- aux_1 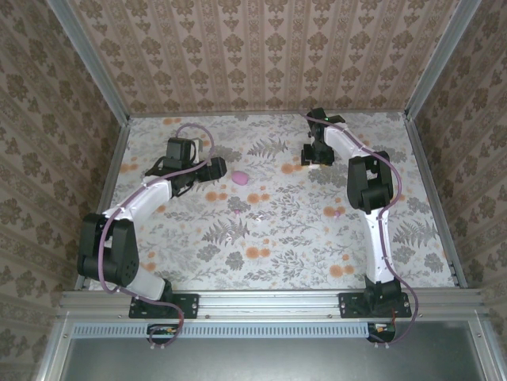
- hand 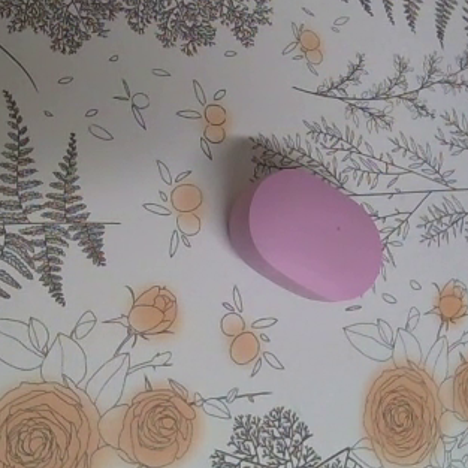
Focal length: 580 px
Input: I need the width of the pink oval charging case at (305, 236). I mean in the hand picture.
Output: 0.039 m
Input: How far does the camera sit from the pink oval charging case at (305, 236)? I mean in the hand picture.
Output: 0.213 m
